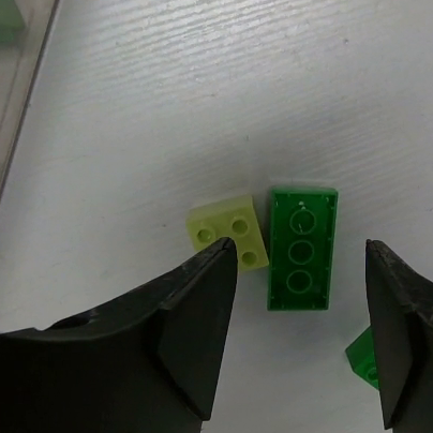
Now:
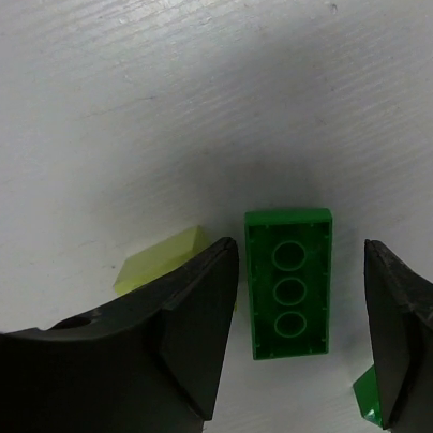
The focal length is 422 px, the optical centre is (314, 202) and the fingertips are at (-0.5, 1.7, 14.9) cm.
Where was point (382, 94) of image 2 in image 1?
[377, 105]
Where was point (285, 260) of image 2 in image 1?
[299, 225]
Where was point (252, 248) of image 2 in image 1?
[275, 211]
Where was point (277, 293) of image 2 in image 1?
[291, 252]
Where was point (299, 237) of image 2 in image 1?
[311, 207]
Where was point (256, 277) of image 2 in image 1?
[276, 236]
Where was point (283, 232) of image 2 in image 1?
[300, 201]
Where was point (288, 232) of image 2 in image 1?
[304, 201]
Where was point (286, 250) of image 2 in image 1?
[301, 216]
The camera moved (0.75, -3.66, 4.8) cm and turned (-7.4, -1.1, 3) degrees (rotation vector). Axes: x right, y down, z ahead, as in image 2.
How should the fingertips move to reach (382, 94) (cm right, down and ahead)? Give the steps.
Same point in image 1: (377, 105)
Lens distortion: small
Without the rotation = (377, 105) rotated by (7.4, 1.1, -3) degrees = (381, 42)
Disparity in y = 42 − 94 = -52 px
Pixels from centre = 42 − 202 = -160 px
Depth = (focal length × move down − pixels from centre × move ahead) ÷ disparity = (422 × (-3.66) − (-160) × 4.8) ÷ (-52) = (-1544.52 − (-768)) ÷ (-52) = -776.52 ÷ (-52) = 14.9 cm
Right of the camera = (x − centre x) × depth ÷ focal length = (382 − 314) × 14.9 ÷ 422 = 2.4 cm
Down from the camera = (y − centre y) × depth ÷ focal length = (94 − 202) × 14.9 ÷ 422 = -3.8 cm
From the fingertips = (right, down, depth) − fingertips = (2.4, -3.8, 14.9) − (-0.5, 1.7, 14.9) = (2.9, -5.5, 0.0) cm
Between the fingers? no
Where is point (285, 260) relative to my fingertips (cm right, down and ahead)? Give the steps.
Same point in image 1: (299, 225)
Lens distortion: small
Without the rotation = (299, 225) rotated by (7.4, 1.1, -3) degrees = (307, 171)
Disparity in y = 171 − 260 = -89 px
Pixels from centre = 171 − 202 = -31 px
Depth = (focal length × move down − pixels from centre × move ahead) ÷ disparity = (422 × (-3.66) − (-31) × 4.8) ÷ (-89) = (-1544.52 − (-148.8)) ÷ (-89) = -1395.72 ÷ (-89) = 15.7 cm
Right of the camera = (x − centre x) × depth ÷ focal length = (285 − 314) × 15.7 ÷ 422 = -1.1 cm
Down from the camera = (y − centre y) × depth ÷ focal length = (260 − 202) × 15.7 ÷ 422 = 2.2 cm
From the fingertips = (right, down, depth) − fingertips = (-1.1, 2.2, 15.7) − (-0.5, 1.7, 14.9) = (-0.6, 0.5, 0.8) cm
Between the fingers? yes
